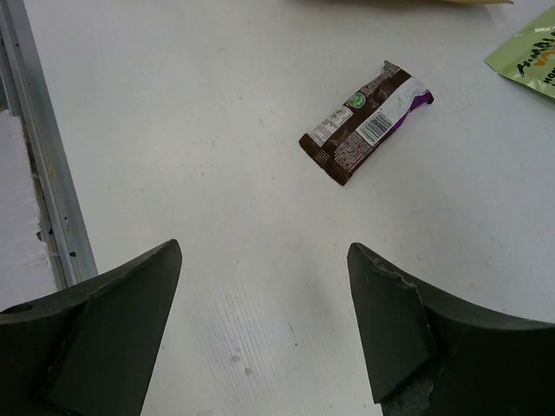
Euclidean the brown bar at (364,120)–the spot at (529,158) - 15.1 cm
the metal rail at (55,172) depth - 38.0 cm
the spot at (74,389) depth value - 7.3 cm
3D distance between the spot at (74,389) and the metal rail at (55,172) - 37.9 cm
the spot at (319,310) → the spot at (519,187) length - 20.8 cm
